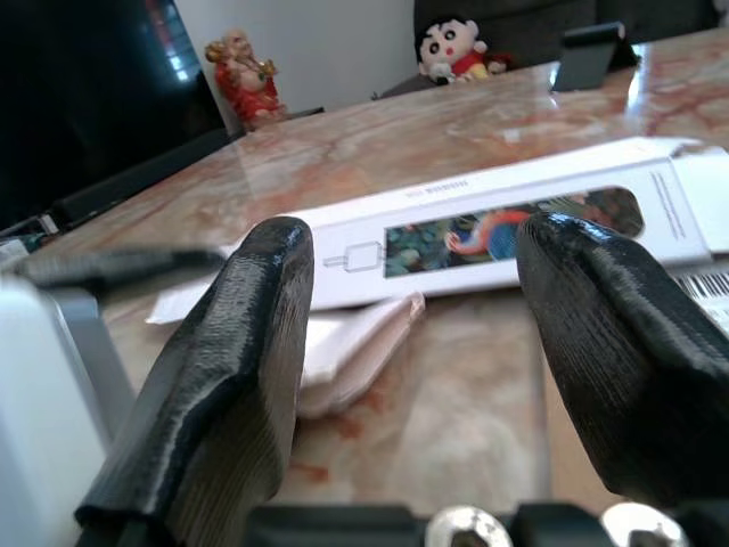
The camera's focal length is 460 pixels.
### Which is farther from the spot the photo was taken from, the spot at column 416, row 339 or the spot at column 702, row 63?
The spot at column 702, row 63.

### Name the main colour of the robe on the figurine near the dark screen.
The figurine's robe is mainly red.

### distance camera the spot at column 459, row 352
Roughly 20.4 centimetres.

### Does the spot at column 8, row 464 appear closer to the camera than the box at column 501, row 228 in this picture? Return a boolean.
True

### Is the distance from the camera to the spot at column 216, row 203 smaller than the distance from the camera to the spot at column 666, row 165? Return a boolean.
False

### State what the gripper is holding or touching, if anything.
The gripper's fingers are open and don't appear to be holding anything.

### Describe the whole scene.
A gripper with two dark fingers is over a glossy marble-patterned table, with a white printed carton and a pale folded item in front of it. Further back are a large dark screen, a figurine, a plush character with black hair and a dark stand. A pale wall and a dark seat are in the background.

